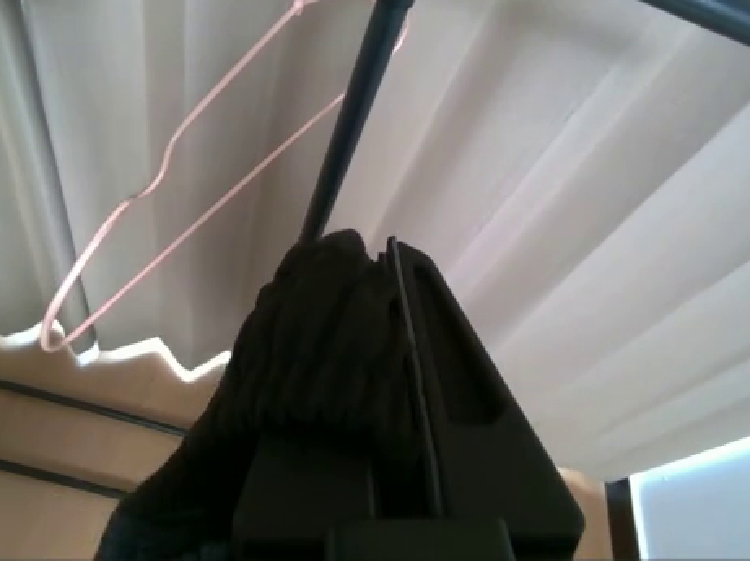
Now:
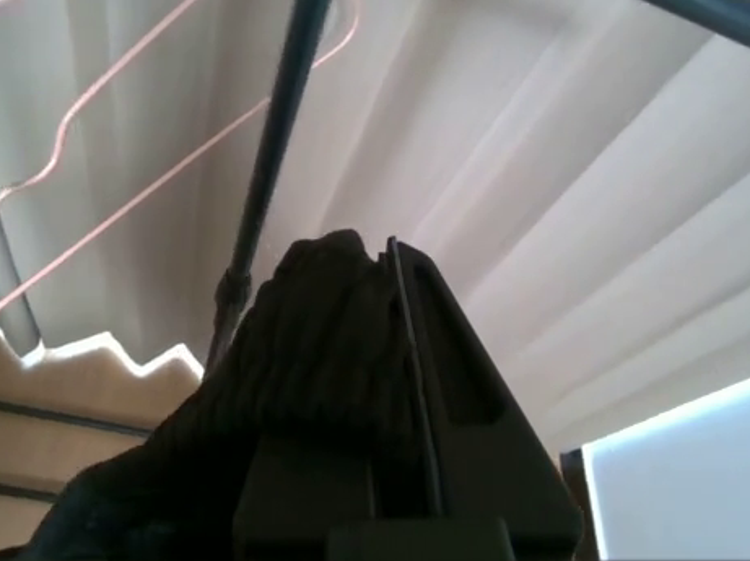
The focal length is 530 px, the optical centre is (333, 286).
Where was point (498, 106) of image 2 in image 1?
[557, 128]
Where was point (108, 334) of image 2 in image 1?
[158, 339]
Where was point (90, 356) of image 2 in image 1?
[140, 360]
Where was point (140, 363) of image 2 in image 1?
[188, 368]
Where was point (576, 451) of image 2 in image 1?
[623, 481]
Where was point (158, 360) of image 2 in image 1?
[205, 366]
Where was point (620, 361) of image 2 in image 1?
[674, 391]
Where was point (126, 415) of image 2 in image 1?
[171, 415]
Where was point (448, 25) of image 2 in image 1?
[509, 48]
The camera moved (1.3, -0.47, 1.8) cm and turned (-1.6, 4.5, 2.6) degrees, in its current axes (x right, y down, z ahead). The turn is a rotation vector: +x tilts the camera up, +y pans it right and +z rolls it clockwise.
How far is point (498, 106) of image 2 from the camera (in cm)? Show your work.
Same point in image 1: (557, 128)
Lens distortion: small
Corrected for the turn = (557, 128) rotated by (1.6, -4.5, -2.6) degrees = (504, 108)
Parallax in x = 504 − 498 = 6 px, too small to triangulate
Depth ≈ 62.8 cm
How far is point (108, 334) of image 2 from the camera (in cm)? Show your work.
Same point in image 1: (158, 339)
Lens distortion: small
Corrected for the turn = (158, 339) rotated by (1.6, -4.5, -2.6) degrees = (113, 334)
Parallax in x = 113 − 108 = 5 px, too small to triangulate
Depth ≈ 126.9 cm
